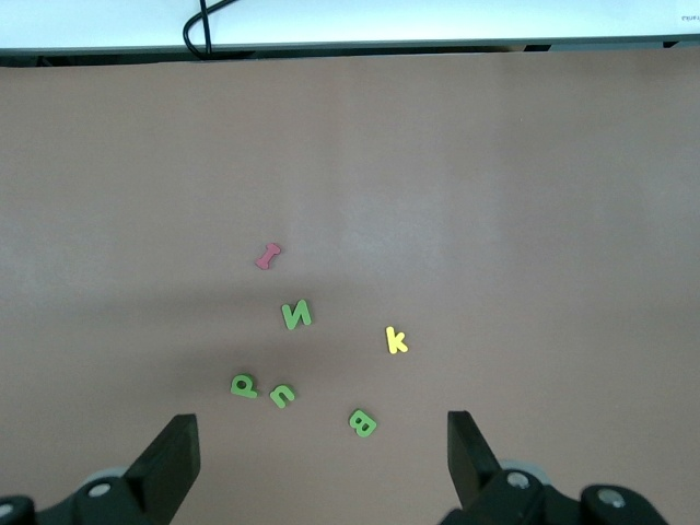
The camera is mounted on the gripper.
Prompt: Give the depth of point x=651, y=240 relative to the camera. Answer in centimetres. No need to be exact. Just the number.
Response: 54

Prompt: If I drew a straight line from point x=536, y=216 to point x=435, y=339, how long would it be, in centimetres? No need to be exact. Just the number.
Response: 20

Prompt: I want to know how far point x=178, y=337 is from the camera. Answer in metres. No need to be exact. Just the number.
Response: 0.51

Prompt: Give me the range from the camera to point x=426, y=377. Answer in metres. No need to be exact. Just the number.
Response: 0.52

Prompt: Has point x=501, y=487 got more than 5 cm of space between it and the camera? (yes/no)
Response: Yes

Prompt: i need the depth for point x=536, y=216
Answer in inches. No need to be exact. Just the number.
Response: 21

